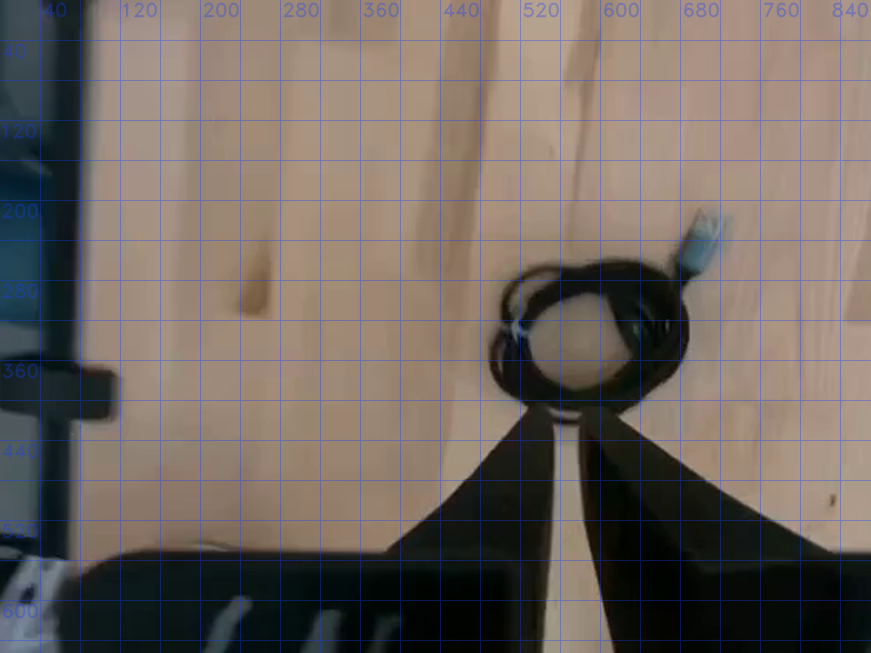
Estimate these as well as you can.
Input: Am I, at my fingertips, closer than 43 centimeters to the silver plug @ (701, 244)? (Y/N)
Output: Y
